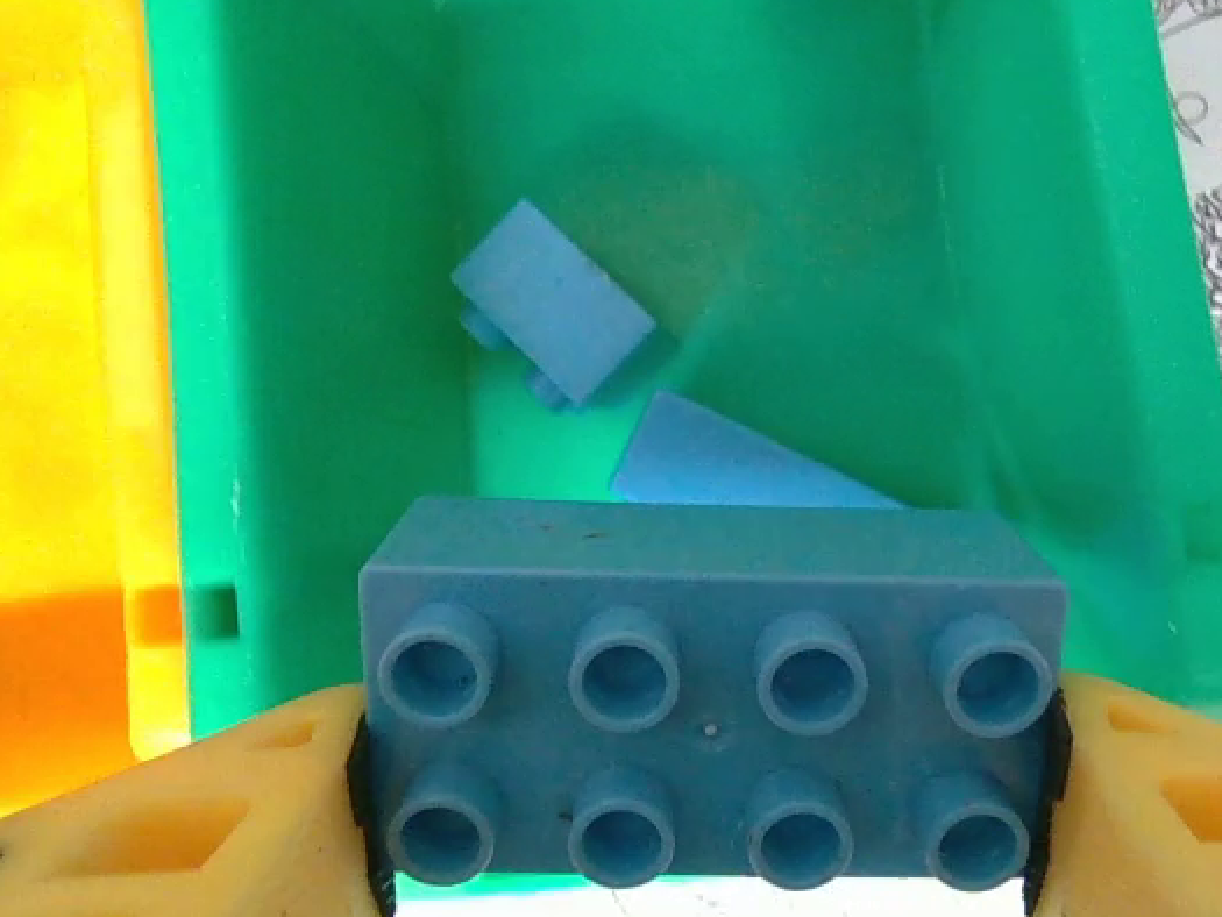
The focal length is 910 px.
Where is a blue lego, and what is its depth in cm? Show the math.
Position in the image: (624, 697)
Endpoints: (709, 872), (714, 507)
Apparent size = √((714 − 709)² + (872 − 507)²) = 365 px
Real size ≈ 3.3 cm
Distance from the camera = focal length × real size ÷ apparent size = 910 × 3.3 ÷ 365 = 8.2 cm
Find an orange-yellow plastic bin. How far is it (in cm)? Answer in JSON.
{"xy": [61, 620], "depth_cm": 19.4}
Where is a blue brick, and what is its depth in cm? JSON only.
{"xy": [692, 457], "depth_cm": 14.7}
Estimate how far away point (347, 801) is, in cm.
7.8
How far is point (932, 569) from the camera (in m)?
0.08
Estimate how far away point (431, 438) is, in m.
0.16
